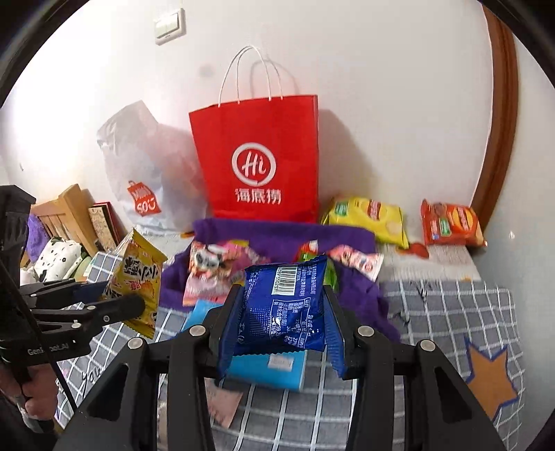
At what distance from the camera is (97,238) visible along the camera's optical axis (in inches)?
27.85

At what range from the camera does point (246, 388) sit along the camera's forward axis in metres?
0.218

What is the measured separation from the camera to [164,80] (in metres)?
0.356

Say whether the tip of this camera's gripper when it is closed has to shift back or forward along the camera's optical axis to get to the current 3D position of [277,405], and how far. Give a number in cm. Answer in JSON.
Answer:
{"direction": "forward", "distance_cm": 7.0}

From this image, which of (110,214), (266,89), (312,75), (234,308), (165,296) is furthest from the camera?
(110,214)

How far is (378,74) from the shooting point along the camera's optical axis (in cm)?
30.7

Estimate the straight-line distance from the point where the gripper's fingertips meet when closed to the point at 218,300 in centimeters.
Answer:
18.2

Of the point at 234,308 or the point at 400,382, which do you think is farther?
the point at 400,382

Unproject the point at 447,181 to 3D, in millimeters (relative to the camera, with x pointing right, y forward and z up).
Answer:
(424, 413, 138)

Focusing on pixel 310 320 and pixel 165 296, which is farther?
pixel 165 296

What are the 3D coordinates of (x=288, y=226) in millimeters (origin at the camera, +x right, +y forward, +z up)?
(12, 424, 19)

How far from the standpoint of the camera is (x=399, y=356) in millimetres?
63

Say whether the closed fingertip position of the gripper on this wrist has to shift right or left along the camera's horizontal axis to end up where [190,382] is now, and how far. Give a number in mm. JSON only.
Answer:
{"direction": "left", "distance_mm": 29}

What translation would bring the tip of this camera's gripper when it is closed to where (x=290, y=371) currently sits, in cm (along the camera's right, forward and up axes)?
(0.8, 6.1, -10.4)

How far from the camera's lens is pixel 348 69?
0.315 meters

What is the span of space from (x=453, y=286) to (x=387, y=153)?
313mm

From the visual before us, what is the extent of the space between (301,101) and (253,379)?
37.4 centimetres

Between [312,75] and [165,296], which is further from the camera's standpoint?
[312,75]

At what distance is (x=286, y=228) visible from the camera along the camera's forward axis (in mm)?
425

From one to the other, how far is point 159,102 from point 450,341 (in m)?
0.776

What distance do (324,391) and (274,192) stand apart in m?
0.339

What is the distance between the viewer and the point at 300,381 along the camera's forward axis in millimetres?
183

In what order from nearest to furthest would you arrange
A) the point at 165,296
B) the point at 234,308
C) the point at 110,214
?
the point at 234,308
the point at 165,296
the point at 110,214

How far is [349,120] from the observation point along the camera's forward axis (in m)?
0.388

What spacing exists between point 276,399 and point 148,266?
0.689ft

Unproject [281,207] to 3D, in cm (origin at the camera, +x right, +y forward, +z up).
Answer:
(-0.2, 41.4, 5.5)

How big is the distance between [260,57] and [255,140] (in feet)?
0.656
